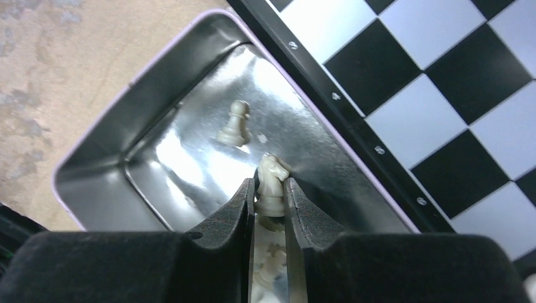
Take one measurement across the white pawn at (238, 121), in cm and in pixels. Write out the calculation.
True span ≈ 2.4 cm
Edge pixels: (228, 144), (247, 104)
Apparent span = sqrt((247 - 228)^2 + (144 - 104)^2) = 44 px
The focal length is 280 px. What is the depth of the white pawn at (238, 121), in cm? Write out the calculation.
Distance from the camera = focal length * true span / apparent span = 280 * 2.4 / 44 = 15.3 cm
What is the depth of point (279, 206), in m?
0.138
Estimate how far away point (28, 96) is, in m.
0.177
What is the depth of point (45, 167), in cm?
18.2
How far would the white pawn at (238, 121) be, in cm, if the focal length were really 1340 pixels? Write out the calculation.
Distance from the camera = focal length * true span / apparent span = 1340 * 2.4 / 44 = 73.1 cm
